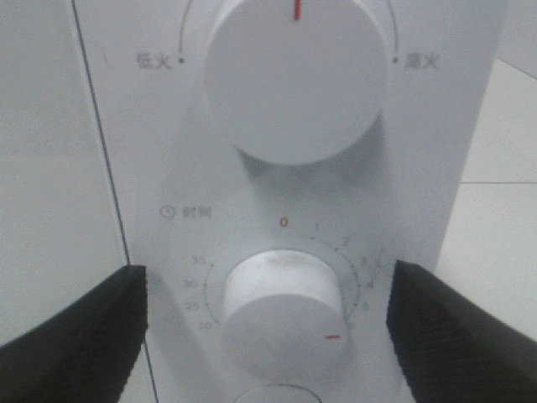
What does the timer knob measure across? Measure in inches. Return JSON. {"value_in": 1.3}
